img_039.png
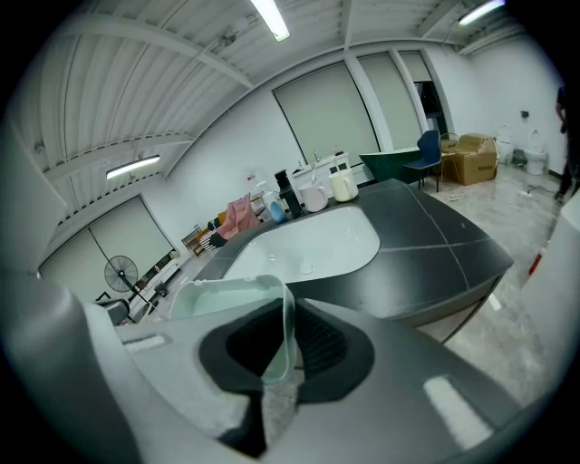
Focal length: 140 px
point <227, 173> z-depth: 3007 mm
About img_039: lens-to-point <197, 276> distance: 461 mm
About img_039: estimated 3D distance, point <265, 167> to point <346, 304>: 3130 mm
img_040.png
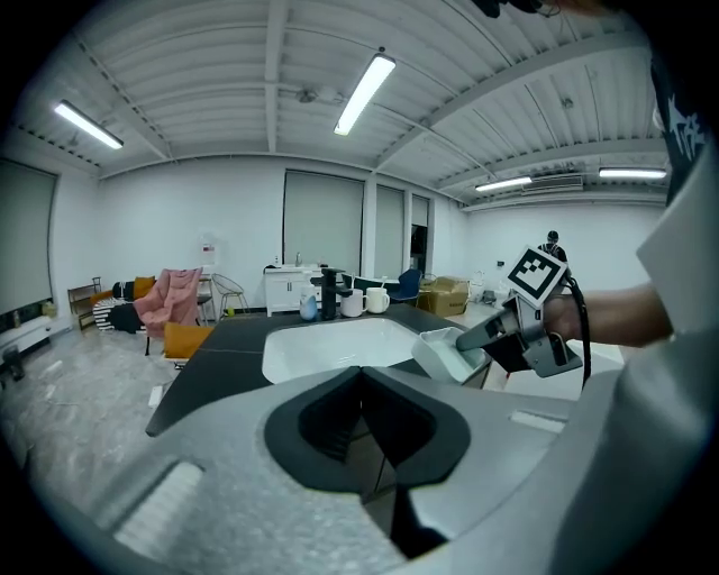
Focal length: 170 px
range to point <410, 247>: 3804 mm
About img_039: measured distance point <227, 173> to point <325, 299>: 3595 mm
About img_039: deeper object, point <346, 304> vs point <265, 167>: point <265, 167>
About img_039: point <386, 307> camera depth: 139 mm
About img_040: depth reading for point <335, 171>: 2896 mm
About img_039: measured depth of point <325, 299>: 192 mm
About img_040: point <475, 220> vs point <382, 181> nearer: point <382, 181>
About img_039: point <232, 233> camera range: 2182 mm
